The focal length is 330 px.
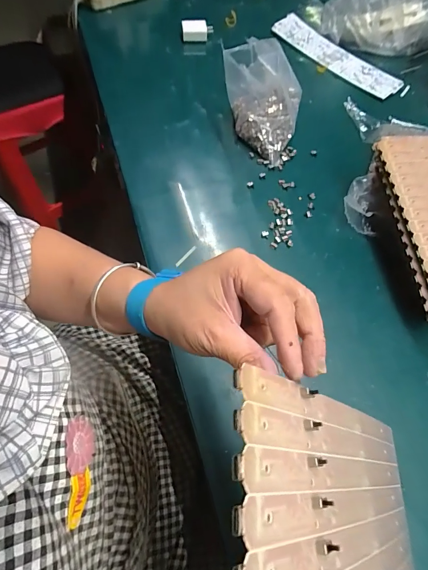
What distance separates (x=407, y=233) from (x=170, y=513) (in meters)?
0.438

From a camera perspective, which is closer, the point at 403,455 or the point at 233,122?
the point at 403,455

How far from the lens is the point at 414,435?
0.346m

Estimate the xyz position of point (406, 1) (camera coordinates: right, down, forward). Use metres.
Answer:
(0.410, -0.603, 0.695)

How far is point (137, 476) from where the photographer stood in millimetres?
335

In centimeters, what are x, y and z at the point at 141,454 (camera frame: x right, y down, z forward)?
(-7.9, 18.6, 35.8)

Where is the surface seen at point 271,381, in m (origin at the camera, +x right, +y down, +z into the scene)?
(0.029, 0.048, 0.163)

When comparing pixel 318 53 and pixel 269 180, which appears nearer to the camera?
pixel 269 180

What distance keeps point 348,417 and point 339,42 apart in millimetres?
781

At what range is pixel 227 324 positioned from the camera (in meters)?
0.205

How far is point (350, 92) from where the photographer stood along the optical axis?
0.621 meters

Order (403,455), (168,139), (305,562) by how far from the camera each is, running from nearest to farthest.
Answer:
(305,562), (403,455), (168,139)

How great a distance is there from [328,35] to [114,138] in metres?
0.542

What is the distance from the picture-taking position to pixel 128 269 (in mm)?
277

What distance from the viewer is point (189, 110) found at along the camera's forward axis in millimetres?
569

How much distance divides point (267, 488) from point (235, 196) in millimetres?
412

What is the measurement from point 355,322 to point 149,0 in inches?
33.76

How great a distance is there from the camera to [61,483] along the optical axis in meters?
0.224

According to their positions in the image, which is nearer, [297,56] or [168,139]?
[168,139]

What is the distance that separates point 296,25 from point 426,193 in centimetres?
55.2

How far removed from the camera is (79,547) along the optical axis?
9.17 inches

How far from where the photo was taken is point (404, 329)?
404mm

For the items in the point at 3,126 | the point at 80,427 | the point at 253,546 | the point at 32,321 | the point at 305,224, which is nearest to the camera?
the point at 253,546
